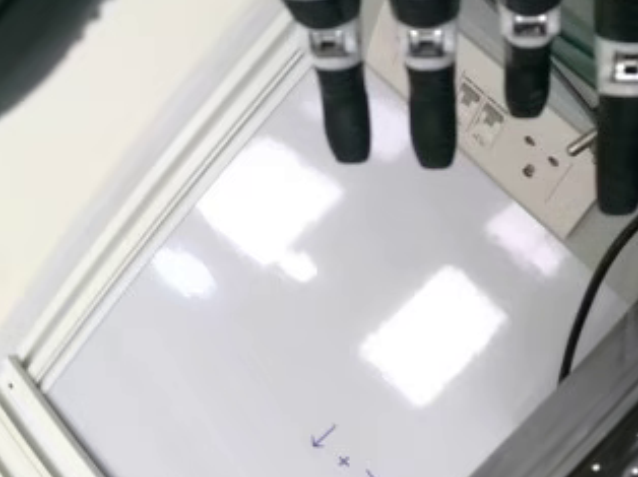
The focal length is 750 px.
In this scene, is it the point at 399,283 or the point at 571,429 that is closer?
the point at 571,429

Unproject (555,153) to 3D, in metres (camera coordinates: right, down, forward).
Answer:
(0.061, -0.021, 0.184)

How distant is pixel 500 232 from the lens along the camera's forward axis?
19.1 cm

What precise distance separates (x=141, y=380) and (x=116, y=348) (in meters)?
0.01

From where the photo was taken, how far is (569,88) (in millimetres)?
179

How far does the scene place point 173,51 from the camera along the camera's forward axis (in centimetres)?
22.8

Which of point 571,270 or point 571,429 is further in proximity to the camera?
point 571,270

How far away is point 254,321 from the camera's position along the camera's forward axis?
21.3 centimetres

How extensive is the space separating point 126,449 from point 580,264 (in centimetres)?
14.5

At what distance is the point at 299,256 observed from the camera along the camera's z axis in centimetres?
21.0

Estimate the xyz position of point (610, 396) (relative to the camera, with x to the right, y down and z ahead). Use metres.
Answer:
(0.043, 0.025, 0.106)

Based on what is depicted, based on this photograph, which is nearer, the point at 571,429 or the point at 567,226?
the point at 571,429

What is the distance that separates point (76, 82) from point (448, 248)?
13.4 cm

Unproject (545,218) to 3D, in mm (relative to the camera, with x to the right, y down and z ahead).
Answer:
(58, -5, 186)

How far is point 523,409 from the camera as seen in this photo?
0.609 feet

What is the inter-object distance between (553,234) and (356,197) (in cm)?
5.5

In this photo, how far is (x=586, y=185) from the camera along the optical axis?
18.0 centimetres

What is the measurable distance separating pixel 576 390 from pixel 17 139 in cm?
19.5

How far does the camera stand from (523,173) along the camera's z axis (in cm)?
18.8

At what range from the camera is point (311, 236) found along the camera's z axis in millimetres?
209

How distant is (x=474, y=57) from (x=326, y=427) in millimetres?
109
